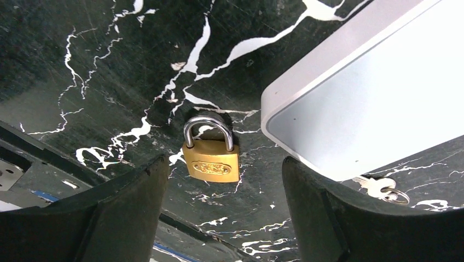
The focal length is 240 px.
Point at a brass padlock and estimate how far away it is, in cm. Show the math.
Pixel: (210, 155)
Edge pixels: (182, 149), (238, 149)
Span in the image = 238 - 182 = 56 px
Real span ≈ 3.7 cm
Distance from the camera = focal length × real span / span in the image = 240 × 3.7 / 56 = 15.9 cm
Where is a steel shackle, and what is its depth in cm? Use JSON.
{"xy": [200, 119], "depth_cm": 14.1}
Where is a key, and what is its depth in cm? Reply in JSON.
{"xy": [372, 185], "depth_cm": 17.0}
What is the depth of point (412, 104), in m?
0.10
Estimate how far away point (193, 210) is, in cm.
23.4
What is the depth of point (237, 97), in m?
0.13
